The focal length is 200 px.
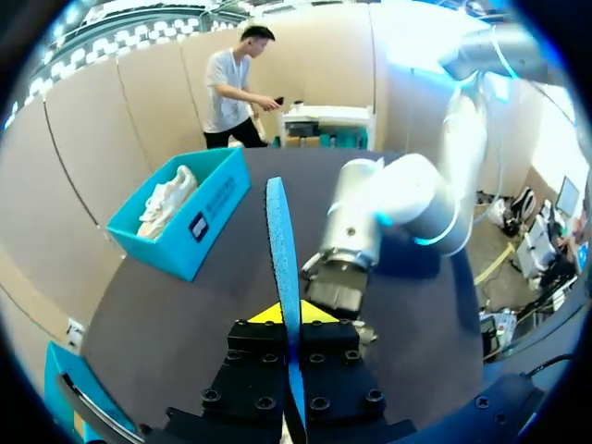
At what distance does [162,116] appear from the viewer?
139.1 centimetres

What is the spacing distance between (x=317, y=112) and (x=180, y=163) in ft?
4.28

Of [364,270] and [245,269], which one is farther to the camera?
[245,269]

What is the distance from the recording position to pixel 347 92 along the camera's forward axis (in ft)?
5.25

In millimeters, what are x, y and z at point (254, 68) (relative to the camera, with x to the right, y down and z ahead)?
(-479, -1908, 1765)

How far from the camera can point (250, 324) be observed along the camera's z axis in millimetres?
86

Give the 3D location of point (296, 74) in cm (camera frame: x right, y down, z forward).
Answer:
(2.2, -165.7, 166.1)

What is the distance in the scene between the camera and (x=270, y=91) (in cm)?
193.4

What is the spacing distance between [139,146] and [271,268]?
6.097 feet

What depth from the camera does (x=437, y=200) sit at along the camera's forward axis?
0.649 feet

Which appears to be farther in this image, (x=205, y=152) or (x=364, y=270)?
(x=205, y=152)

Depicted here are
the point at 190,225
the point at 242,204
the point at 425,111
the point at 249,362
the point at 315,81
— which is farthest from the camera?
the point at 315,81

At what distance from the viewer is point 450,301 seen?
28.0 centimetres

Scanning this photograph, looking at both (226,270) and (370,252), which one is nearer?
(370,252)

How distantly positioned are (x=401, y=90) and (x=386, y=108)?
11.03 inches

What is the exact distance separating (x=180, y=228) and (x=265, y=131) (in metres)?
2.06

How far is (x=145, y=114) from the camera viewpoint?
1.21 metres

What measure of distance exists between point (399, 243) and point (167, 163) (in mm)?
755

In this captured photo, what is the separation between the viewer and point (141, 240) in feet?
0.99

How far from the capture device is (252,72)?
71.50 inches

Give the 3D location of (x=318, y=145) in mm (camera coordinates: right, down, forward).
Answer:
(208, -697, 1579)

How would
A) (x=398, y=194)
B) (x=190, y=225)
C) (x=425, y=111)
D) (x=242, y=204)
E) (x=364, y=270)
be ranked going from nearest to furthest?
1. (x=398, y=194)
2. (x=364, y=270)
3. (x=190, y=225)
4. (x=242, y=204)
5. (x=425, y=111)

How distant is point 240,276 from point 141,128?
187.0 centimetres
